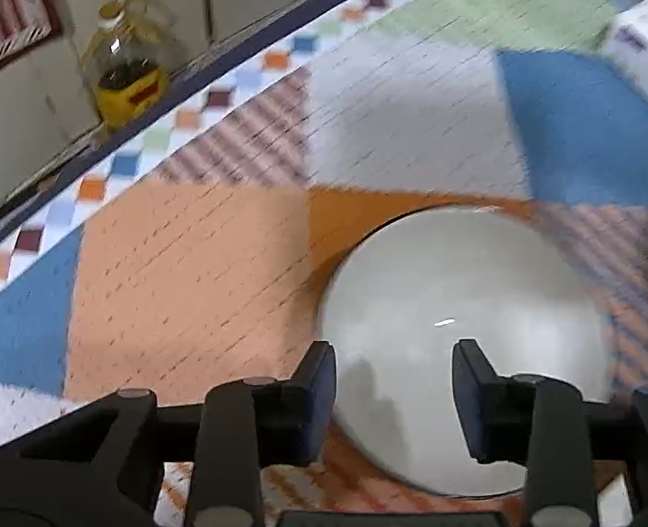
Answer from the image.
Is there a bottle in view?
Yes, there is a clear bottle with a label at the top left.
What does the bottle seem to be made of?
It seems to be made of clear plastic.
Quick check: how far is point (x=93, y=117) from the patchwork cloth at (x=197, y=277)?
roughly 1051 mm
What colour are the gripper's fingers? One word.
Black
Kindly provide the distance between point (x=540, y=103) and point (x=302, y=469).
roughly 258 mm
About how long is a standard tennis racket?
About 69 cm
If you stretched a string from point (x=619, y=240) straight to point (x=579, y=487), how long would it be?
roughly 270 mm
